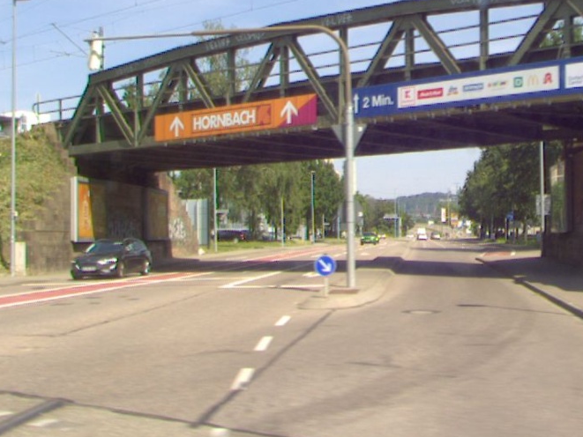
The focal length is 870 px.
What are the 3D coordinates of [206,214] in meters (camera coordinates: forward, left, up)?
(67.73, 6.29, 0.31)

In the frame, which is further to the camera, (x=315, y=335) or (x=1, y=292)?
(x=1, y=292)

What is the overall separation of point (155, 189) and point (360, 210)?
3151 centimetres

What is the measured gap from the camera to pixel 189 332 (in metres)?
13.8

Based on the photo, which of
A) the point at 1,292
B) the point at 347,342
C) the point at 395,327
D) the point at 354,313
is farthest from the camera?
the point at 1,292

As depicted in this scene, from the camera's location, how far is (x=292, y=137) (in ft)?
122

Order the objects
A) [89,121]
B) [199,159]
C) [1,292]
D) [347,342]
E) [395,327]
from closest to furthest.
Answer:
[347,342], [395,327], [1,292], [89,121], [199,159]

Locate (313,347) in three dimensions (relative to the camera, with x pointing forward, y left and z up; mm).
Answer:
(11650, -321, -1661)

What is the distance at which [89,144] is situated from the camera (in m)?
41.3

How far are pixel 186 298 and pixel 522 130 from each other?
1824 cm

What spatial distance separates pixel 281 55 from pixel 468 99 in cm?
890

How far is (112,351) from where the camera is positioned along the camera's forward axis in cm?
1181

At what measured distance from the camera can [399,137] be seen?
3304 centimetres

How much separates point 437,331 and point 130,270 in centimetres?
2227

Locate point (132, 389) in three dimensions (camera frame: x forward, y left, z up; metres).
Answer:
(8.68, 1.51, -1.61)

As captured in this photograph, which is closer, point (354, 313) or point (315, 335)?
point (315, 335)

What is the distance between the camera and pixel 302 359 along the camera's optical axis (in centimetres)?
1064

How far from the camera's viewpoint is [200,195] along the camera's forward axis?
260ft

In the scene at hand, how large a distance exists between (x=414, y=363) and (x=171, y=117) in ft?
90.8

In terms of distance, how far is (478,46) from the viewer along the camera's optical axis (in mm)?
26869

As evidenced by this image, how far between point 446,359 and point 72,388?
4.34 m

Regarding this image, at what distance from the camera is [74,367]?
10.3m

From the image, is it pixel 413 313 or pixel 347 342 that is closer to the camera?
pixel 347 342
